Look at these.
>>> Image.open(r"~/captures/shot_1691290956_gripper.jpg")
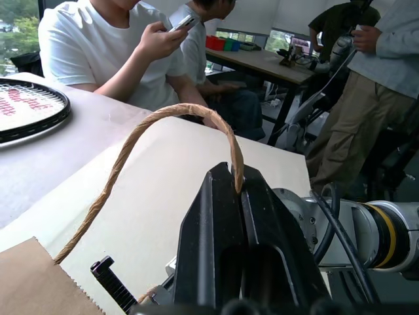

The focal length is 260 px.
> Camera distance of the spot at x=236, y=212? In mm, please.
Looks like 67 millimeters.
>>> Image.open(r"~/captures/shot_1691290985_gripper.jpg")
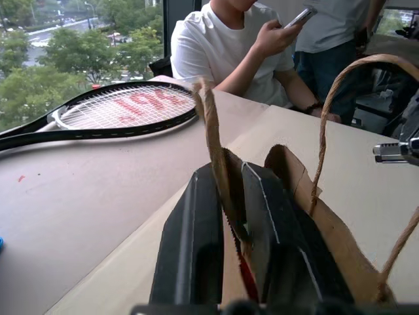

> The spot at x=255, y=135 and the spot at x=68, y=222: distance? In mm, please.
It comes to 376 millimeters.
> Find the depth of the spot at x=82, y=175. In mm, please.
About 393 millimeters from the camera.
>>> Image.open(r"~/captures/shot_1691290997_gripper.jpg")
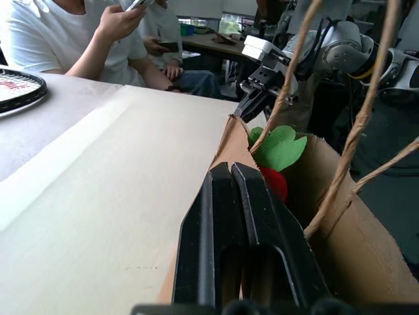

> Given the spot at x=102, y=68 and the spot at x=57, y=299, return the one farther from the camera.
Probably the spot at x=102, y=68.
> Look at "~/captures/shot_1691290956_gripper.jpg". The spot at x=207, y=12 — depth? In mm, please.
I'd estimate 1204 millimeters.
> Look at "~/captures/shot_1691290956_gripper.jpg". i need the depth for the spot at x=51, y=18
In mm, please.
Around 705 millimeters.
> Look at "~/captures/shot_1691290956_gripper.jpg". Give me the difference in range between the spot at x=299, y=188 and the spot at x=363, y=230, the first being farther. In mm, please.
Just about 255 millimeters.
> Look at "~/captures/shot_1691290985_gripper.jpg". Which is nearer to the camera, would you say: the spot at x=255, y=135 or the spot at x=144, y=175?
Going with the spot at x=144, y=175.
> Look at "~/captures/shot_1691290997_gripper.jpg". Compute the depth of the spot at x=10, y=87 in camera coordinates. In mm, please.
Looks like 542 millimeters.
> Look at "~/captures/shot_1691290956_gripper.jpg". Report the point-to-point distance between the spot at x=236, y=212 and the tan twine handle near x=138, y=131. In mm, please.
Looks like 67 millimeters.
